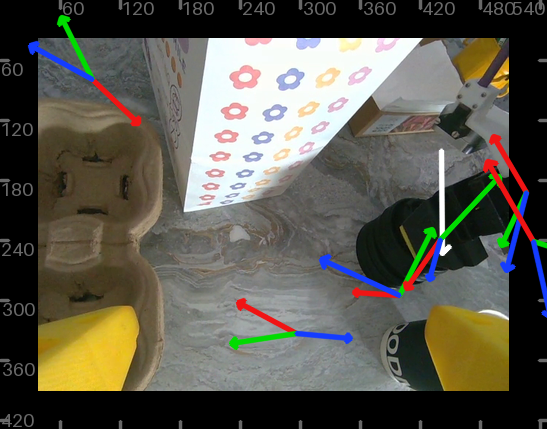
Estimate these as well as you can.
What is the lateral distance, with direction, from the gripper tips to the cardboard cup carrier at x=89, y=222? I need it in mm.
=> 132 mm left
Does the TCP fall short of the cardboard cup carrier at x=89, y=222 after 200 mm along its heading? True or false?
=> False
